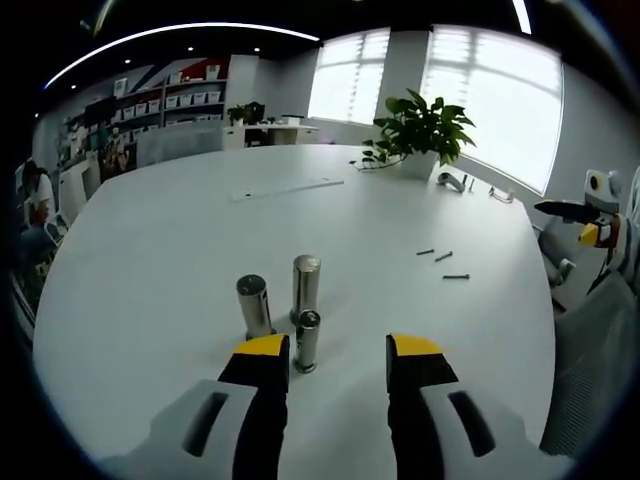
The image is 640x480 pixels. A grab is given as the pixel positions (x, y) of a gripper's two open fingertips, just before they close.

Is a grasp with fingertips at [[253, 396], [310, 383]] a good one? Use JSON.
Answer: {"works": false, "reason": "misses"}

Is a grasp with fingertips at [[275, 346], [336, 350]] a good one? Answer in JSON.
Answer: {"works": true}

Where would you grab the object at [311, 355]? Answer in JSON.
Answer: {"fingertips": [[280, 341], [333, 347]]}

